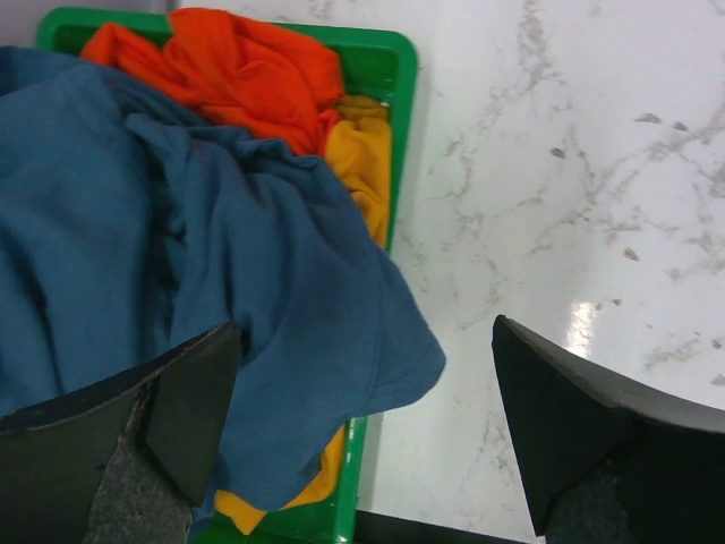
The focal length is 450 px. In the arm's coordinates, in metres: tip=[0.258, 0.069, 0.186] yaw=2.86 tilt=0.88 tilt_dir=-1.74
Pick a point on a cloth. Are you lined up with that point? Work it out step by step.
Cloth: at (263, 78)
Where the gripper would land, going straight down: (384, 311)
Gap right in the picture ≈ -0.070 m
Gap up in the picture ≈ 0.128 m
Picture right, in the arm's axes = (cos(yaw), sin(yaw)) = (cos(2.86), sin(2.86)) = (-0.961, 0.278)
Picture up, in the arm's axes = (-sin(yaw), cos(yaw)) = (-0.278, -0.961)
Move = gap right × picture right + gap up × picture up = -0.070 × (-0.961, 0.278) + 0.128 × (-0.278, -0.961) = (0.032, -0.142) m
New position = tip + move = (0.258, 0.069) + (0.032, -0.142) = (0.290, -0.073) m
Length of the move = √(0.032² + (-0.142)²) = 0.146 m
Lined up (within 0.02 m)? 0.146 ≥ 0.02, so no
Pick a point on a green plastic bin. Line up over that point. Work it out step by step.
Green plastic bin: at (378, 59)
Where the gripper would land, going straight down: (384, 311)
Gap right in the picture ≈ -0.008 m
Gap up in the picture ≈ 0.147 m
Picture right, in the arm's axes = (cos(yaw), sin(yaw)) = (cos(2.86), sin(2.86)) = (-0.961, 0.278)
Picture up, in the arm's axes = (-sin(yaw), cos(yaw)) = (-0.278, -0.961)
Move = gap right × picture right + gap up × picture up = -0.008 × (-0.961, 0.278) + 0.147 × (-0.278, -0.961) = (-0.033, -0.143) m
New position = tip + move = (0.258, 0.069) + (-0.033, -0.143) = (0.225, -0.074) m
Length of the move = √((-0.033)² + (-0.143)²) = 0.147 m
Lined up before the move (within 0.02 m)? 0.147 ≥ 0.02, so no
